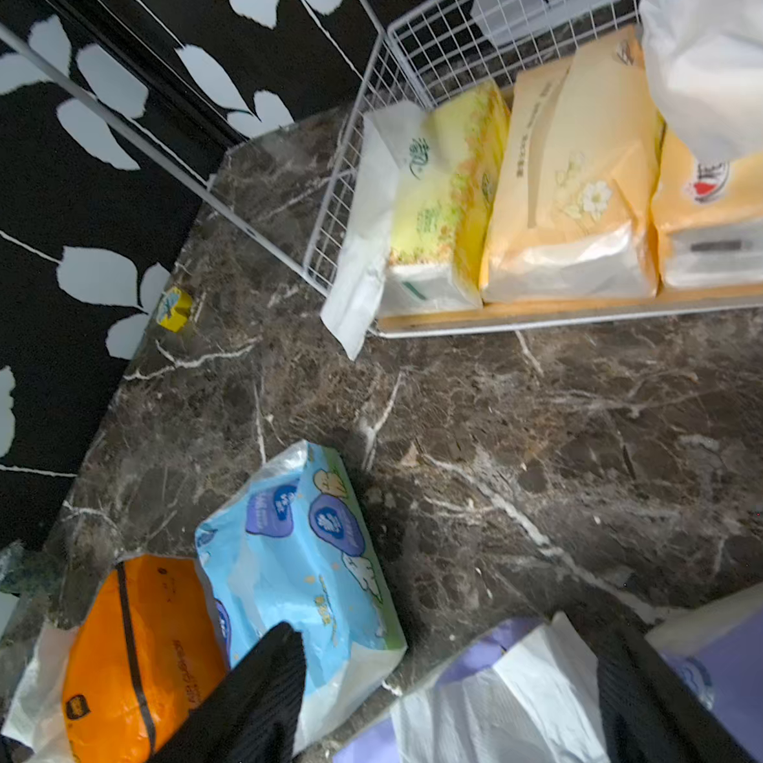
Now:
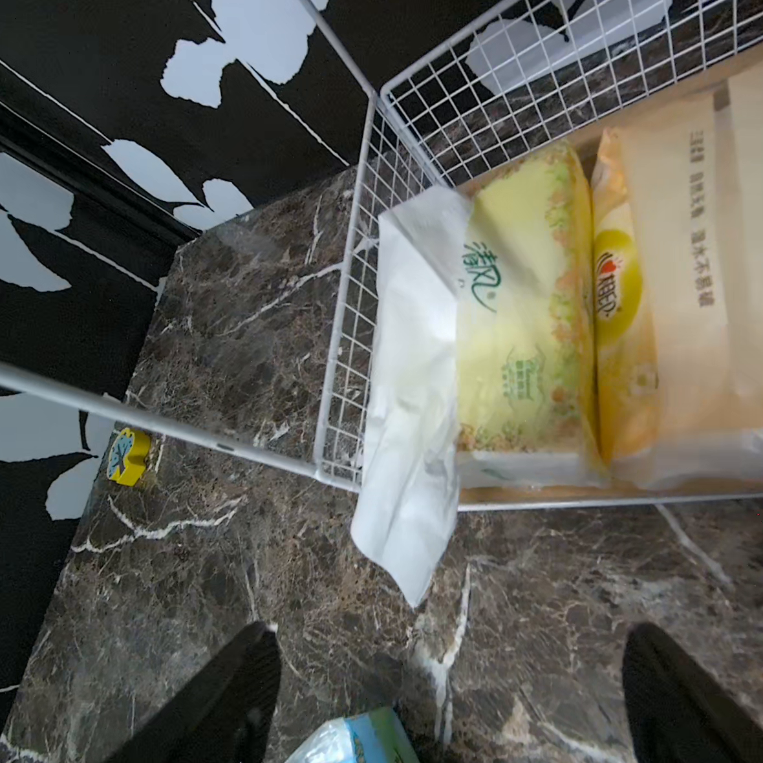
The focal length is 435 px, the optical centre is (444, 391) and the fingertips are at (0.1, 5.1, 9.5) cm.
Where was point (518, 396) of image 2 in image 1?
[423, 230]
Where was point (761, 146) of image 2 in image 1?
[572, 90]
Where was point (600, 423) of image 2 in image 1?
[478, 262]
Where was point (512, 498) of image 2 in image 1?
[431, 323]
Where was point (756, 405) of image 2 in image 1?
[535, 234]
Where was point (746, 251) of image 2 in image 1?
[544, 147]
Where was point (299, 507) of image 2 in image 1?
[298, 341]
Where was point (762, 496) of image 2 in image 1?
[571, 323]
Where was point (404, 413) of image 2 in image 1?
[360, 240]
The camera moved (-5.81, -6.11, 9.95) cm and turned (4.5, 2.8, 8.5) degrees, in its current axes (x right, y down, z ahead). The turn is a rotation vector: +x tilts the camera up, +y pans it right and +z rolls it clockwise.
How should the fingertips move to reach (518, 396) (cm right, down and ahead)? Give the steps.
In image 1: (423, 230)
Lens distortion: small
Corrected for the turn = (423, 230) rotated by (-4.5, -2.8, -8.5) degrees = (382, 273)
Disparity in x = 382 - 518 = -136 px
Pixels from centre = 382 - 444 = -62 px
Depth = (focal length * move right - pixels from centre * move ahead) / disparity = (435 * (-5.81) - (-62) * 9.95) / (-136) = (-2527.35 - (-616.9)) / (-136) = -1910.45 / (-136) = 14.0 cm
Right of the camera = (x - centre x) * depth / focal length = (518 - 444) * 14.0 / 435 = 2.4 cm
Down from the camera = (y - centre y) * depth / focal length = (396 - 391) * 14.0 / 435 = 0.2 cm
From the fingertips = (right, down, depth) - fingertips = (2.4, 0.2, 14.0) - (0.1, 5.1, 9.5) = (2.3, -4.9, 4.5) cm
Is that point where the fingertips would close? no
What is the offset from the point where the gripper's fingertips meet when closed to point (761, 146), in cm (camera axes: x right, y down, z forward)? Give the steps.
In image 1: (572, 90)
Lens distortion: small
Corrected for the turn = (572, 90) rotated by (-4.5, -2.8, -8.5) degrees = (503, 128)
Disparity in x = 503 - 761 = -258 px
Pixels from centre = 503 - 444 = 59 px
Depth = (focal length * move right - pixels from centre * move ahead) / disparity = (435 * (-5.81) - 59 * 9.95) / (-258) = (-2527.35 - 587.05) / (-258) = -3114.4 / (-258) = 12.1 cm
Right of the camera ~ 8.8 cm
Down from the camera ~ -6.4 cm
From the fingertips = (right, down, depth) - fingertips = (8.8, -6.4, 12.1) - (0.1, 5.1, 9.5) = (8.7, -11.5, 2.6) cm
Is that point where the fingertips would close? no
